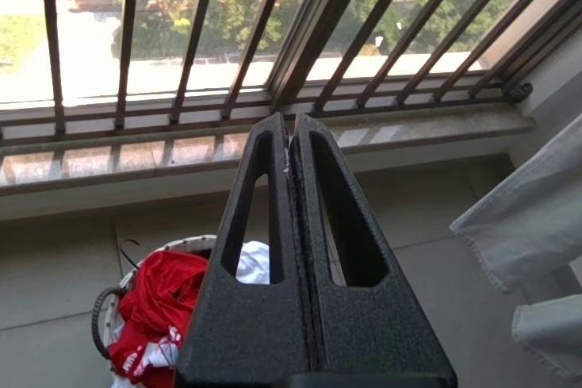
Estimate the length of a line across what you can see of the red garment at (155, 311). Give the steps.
Physical span ≈ 25.9 cm
Edge pixels: (135, 382), (172, 252)
Span in pixels = √((172 - 135)² + (382 - 252)²) = 135 px
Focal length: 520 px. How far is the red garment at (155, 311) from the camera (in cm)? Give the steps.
Depth = focal length · physical span / span in pixels = 520 · 25.9 / 135 = 99.8 cm
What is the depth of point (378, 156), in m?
1.60
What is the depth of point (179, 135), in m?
1.30
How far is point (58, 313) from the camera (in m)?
1.32
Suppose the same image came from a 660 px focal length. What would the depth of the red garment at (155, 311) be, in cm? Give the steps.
Depth = focal length · physical span / span in pixels = 660 · 25.9 / 135 = 126.6 cm
